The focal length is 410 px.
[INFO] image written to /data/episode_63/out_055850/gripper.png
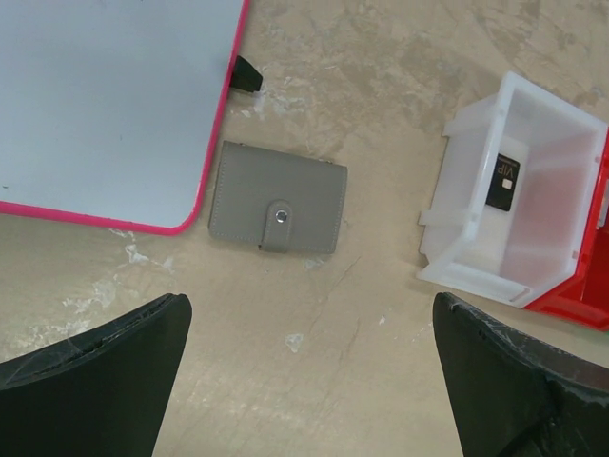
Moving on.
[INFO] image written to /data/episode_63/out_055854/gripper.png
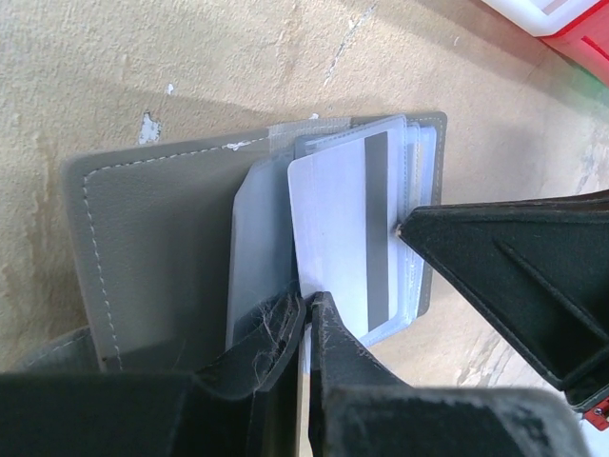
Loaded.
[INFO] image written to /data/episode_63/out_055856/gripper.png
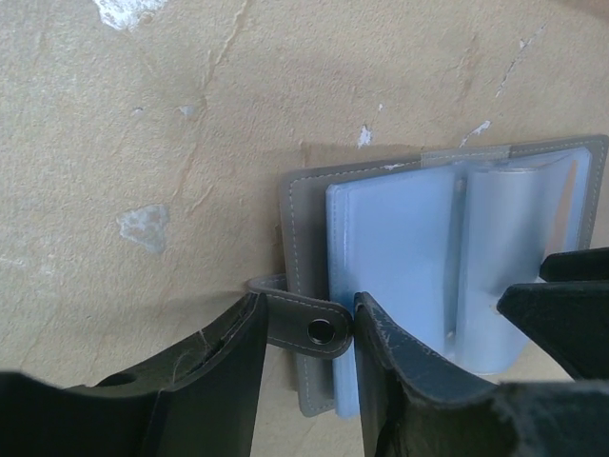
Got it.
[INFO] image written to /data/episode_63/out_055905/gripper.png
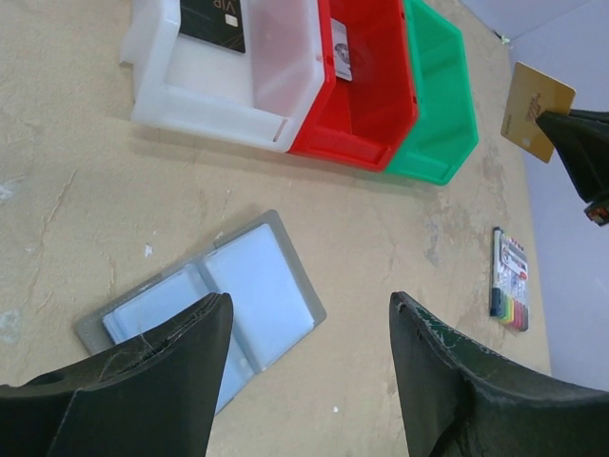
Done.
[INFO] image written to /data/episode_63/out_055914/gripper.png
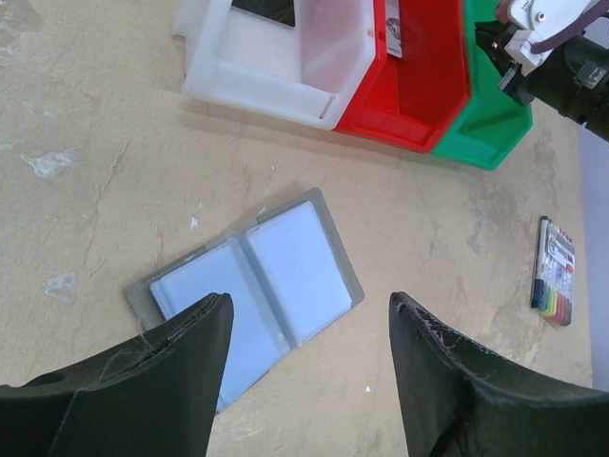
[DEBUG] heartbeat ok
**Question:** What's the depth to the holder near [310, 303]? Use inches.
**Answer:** 12.1 inches.

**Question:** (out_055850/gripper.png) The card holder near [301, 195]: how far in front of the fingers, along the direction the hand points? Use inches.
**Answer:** 6.5 inches.

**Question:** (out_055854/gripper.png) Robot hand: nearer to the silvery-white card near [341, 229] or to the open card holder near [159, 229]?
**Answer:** The silvery-white card.

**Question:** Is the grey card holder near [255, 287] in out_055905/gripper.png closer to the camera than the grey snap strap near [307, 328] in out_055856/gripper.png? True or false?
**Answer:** False.

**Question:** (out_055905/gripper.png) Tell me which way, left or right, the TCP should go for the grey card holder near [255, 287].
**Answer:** Left.

